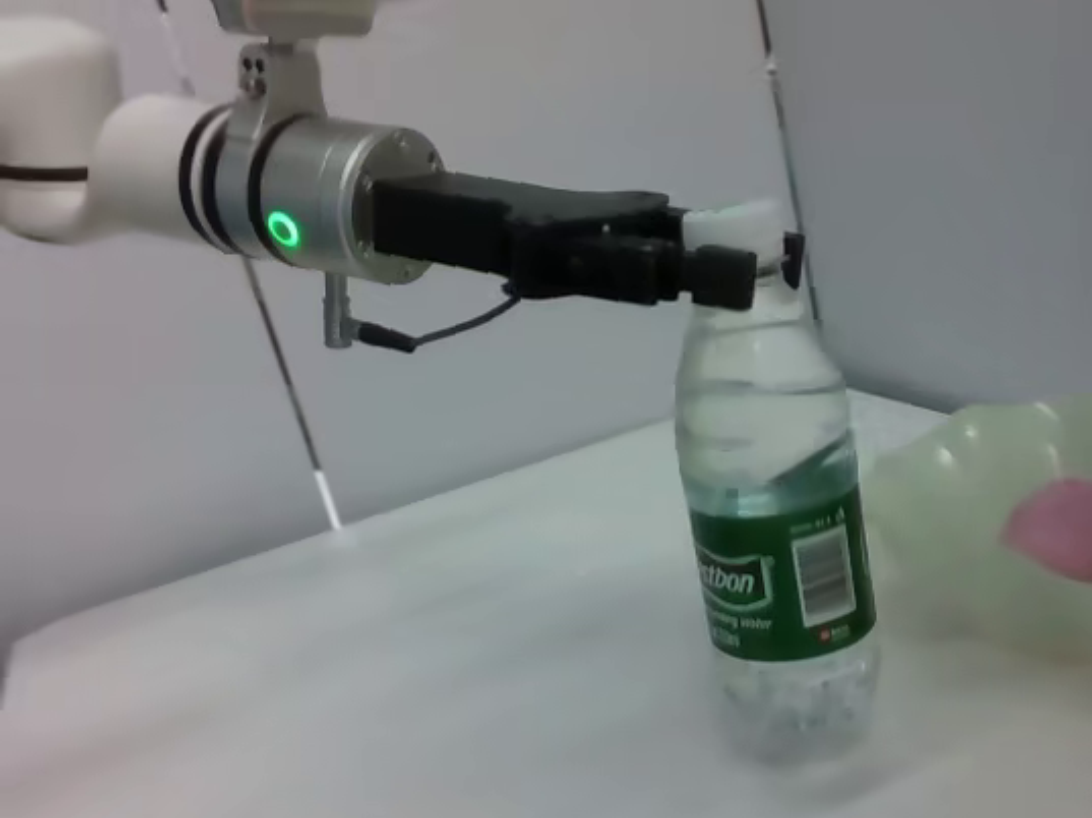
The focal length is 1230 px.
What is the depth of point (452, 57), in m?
0.832
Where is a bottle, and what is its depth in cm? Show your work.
Position in the image: (765, 436)
Edges: (685, 495), (856, 470)
Apparent size = √((856 − 685)² + (495 − 470)²) = 173 px
Physical size ≈ 6.0 cm
Depth = focal length × physical size / apparent size = 1230 × 6.0 / 173 = 42.7 cm
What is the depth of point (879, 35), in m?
0.774
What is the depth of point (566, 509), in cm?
80.3
